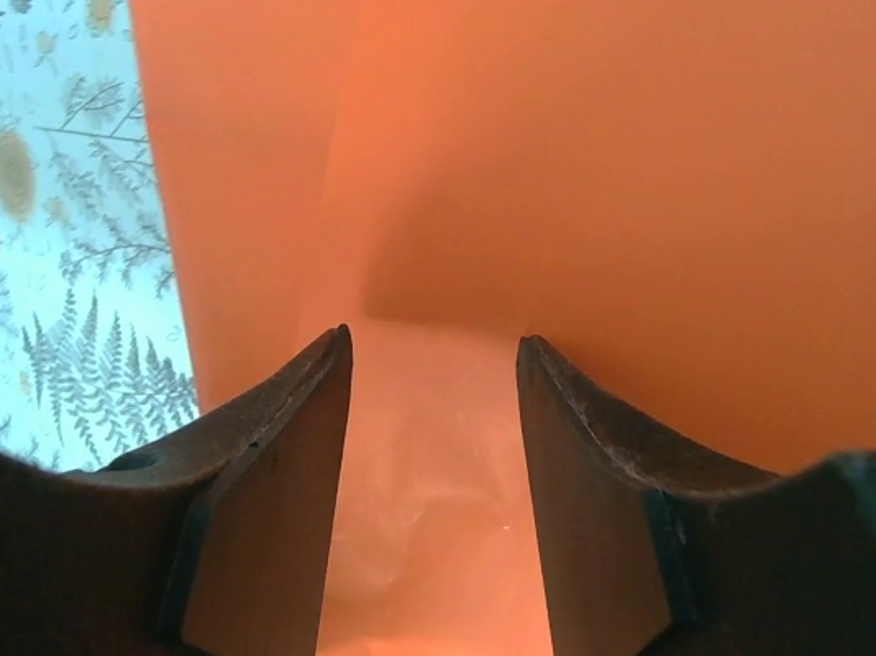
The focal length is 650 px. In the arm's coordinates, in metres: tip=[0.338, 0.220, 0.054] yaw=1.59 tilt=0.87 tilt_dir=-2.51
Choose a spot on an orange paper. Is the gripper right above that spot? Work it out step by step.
Orange paper: at (635, 120)
Going straight down, the gripper lands at: (480, 326)
Gap right in the image ≈ 0.036 m
Gap up in the image ≈ 0.051 m
Image right, in the arm's axes = (cos(yaw), sin(yaw)) = (cos(1.59), sin(1.59)) = (-0.019, 1.000)
Image up, in the arm's axes = (-sin(yaw), cos(yaw)) = (-1.000, -0.019)
Move = gap right · image right + gap up · image up = 0.036 · (-0.019, 1.000) + 0.051 · (-1.000, -0.019) = (-0.052, 0.035) m
New position = tip + move = (0.338, 0.220) + (-0.052, 0.035) = (0.286, 0.255) m
Distance to move = √((-0.052)² + 0.035²) = 0.063 m
Lined up (within 0.02 m)? 0.063 ≥ 0.02, so no
